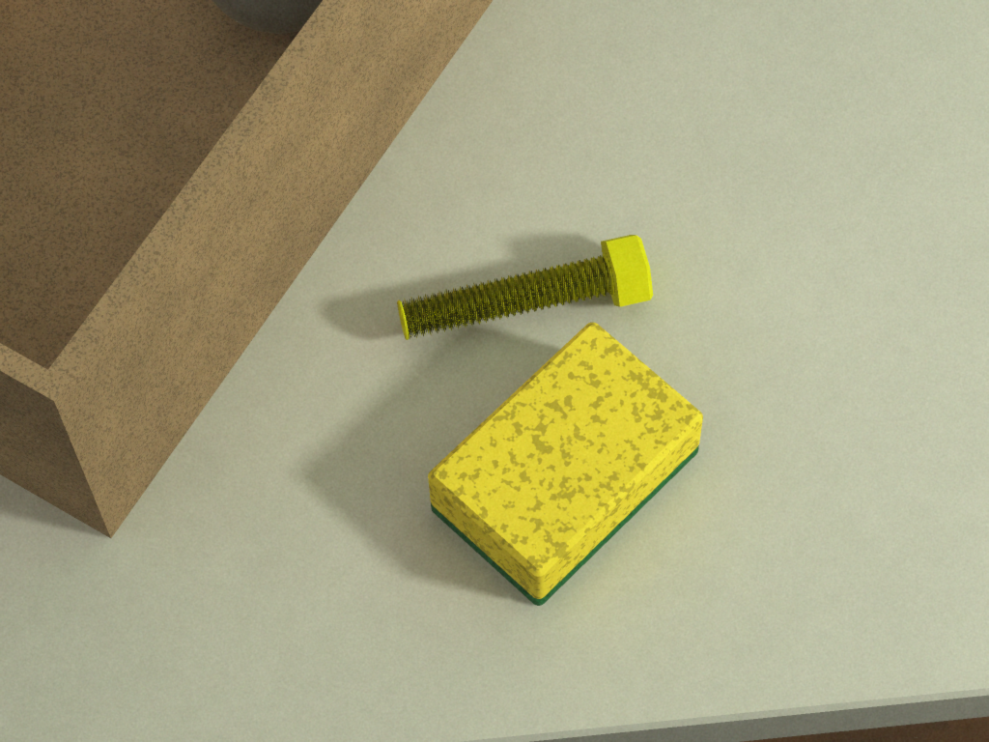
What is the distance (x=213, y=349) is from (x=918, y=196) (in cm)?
27.9

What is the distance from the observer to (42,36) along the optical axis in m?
1.009

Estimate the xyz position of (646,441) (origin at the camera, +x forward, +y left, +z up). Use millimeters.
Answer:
(897, -54, -25)

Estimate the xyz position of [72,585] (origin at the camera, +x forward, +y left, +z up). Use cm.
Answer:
(91.1, 15.3, -7.8)

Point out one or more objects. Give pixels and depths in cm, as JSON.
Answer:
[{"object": "bolt", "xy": [537, 290], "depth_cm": 93.9}]

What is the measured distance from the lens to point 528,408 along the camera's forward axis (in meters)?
0.903

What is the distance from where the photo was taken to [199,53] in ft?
3.295

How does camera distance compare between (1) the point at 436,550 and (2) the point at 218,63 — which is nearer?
(1) the point at 436,550

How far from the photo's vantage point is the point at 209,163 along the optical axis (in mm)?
847

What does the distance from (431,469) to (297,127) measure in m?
0.137

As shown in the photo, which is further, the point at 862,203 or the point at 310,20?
the point at 862,203

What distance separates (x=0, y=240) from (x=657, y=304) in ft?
0.833

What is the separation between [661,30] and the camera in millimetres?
1009

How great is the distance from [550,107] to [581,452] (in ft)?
0.546

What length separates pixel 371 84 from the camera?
935 millimetres

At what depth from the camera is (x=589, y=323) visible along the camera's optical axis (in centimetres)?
91.9

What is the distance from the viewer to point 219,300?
90.2 centimetres
